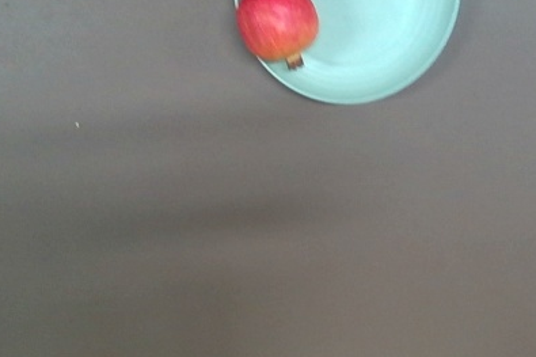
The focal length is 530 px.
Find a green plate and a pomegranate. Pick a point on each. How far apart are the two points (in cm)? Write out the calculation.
Green plate: at (388, 6), depth ≈ 53.5 cm
Pomegranate: at (276, 15), depth ≈ 48.4 cm
Difference in the image plane ≈ 11.2 cm
Depth difference = 53.5 − 48.4 = 5.1 cm
Total distance = √(difference in the image plane² + depth difference²) = √(11.2² + 5.1²) = 12.3 cm
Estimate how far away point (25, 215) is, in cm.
62.3
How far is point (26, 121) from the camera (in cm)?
58.9
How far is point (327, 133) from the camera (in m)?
0.58
